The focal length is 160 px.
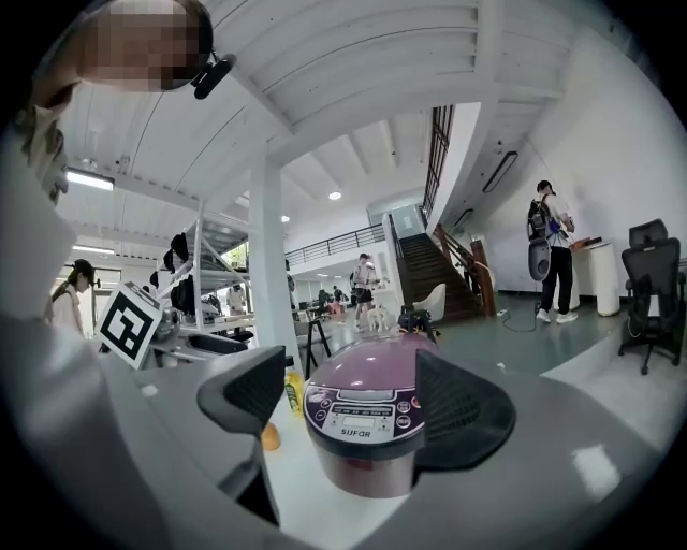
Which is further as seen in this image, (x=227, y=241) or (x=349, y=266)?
(x=349, y=266)

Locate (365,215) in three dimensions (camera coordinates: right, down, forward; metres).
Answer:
(0.689, -2.146, 6.065)

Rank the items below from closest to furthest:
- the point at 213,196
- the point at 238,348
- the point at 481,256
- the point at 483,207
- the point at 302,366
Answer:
the point at 238,348
the point at 302,366
the point at 213,196
the point at 481,256
the point at 483,207

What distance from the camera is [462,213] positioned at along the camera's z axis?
3.644 m

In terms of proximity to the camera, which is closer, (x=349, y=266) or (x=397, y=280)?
(x=397, y=280)

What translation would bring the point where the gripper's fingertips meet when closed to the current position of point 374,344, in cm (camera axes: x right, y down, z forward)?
(6.8, 11.8, 24.7)

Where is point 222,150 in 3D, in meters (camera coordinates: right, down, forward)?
(-1.437, -1.376, 1.318)

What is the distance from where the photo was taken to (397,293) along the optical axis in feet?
8.802

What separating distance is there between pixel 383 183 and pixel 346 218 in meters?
2.009

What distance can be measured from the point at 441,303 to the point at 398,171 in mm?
5989

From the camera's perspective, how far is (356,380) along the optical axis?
0.224 m

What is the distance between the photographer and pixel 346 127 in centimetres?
123.9

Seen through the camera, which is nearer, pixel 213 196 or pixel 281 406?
pixel 281 406

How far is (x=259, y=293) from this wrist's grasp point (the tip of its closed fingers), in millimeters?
1309

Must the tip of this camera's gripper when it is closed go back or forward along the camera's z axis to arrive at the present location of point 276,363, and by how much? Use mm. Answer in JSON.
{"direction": "back", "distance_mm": 32}

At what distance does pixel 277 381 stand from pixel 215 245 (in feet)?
6.583

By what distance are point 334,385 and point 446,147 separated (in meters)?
3.672

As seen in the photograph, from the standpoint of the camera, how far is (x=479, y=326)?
2.022 meters

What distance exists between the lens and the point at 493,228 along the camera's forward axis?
2.850 metres

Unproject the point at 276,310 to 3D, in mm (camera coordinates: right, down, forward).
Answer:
(-572, 324, 1212)

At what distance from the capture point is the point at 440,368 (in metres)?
0.061

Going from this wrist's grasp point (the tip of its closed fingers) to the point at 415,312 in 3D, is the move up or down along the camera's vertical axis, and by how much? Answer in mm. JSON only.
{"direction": "down", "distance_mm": 242}

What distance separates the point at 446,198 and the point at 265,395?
12.508 ft

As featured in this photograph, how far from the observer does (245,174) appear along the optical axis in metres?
1.520

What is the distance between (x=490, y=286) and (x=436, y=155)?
9.528 ft

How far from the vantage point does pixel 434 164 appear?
3142 millimetres

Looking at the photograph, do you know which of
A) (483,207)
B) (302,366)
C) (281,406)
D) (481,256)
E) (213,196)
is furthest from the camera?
(483,207)
